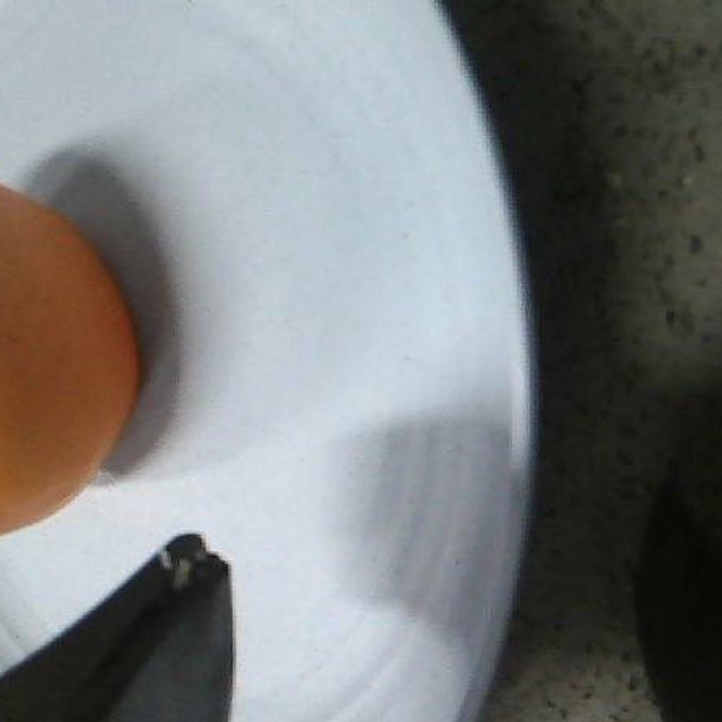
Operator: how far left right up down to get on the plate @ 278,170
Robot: 29 millimetres to the left / 53 millimetres up.
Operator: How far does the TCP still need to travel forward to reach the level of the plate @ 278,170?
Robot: About 56 millimetres.
